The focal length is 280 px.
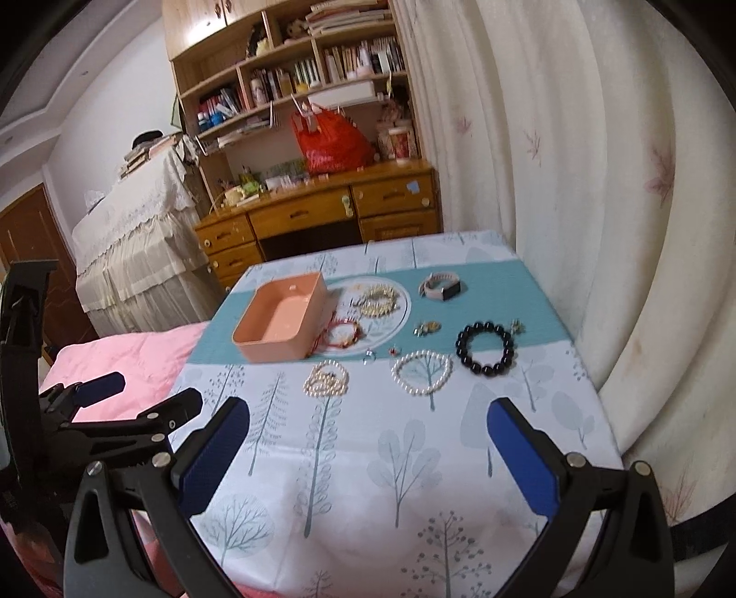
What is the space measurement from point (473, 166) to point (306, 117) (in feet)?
2.873

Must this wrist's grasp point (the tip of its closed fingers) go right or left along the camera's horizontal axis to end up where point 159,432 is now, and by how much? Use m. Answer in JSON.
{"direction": "left", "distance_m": 0.110}

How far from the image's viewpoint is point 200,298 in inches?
53.55

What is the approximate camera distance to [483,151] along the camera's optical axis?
60.2cm

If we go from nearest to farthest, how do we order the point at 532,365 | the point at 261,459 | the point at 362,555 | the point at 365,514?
the point at 362,555 < the point at 365,514 < the point at 261,459 < the point at 532,365

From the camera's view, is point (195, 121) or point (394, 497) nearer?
point (394, 497)

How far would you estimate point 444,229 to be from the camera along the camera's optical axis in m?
1.058

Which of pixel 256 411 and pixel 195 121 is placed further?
pixel 195 121

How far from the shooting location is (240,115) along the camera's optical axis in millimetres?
1036

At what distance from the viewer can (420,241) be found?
2.077 ft

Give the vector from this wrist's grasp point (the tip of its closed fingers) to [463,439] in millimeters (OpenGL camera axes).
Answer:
(100, -94, -140)

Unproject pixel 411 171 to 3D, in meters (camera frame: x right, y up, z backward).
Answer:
(0.169, 0.582, -1.014)

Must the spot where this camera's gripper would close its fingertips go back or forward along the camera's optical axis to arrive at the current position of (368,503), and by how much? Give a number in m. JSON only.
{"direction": "forward", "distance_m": 0.107}

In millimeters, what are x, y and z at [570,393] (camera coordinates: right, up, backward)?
(244, -92, -269)

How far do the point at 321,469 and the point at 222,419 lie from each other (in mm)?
227

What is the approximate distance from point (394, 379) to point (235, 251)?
4.030ft

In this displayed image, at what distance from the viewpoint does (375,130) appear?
129.1 cm

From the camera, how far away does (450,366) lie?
0.347 m

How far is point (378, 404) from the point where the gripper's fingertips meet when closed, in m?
0.212

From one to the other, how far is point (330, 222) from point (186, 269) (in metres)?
0.819

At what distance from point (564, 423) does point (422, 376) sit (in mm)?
188

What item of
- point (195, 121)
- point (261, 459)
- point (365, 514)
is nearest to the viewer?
point (365, 514)

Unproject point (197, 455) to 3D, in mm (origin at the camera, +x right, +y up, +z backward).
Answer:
(-54, -43, -68)

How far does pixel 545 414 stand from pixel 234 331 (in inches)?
18.25

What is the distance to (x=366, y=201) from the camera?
3.619 feet

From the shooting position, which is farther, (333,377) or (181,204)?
(181,204)

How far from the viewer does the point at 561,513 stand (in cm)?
4.5
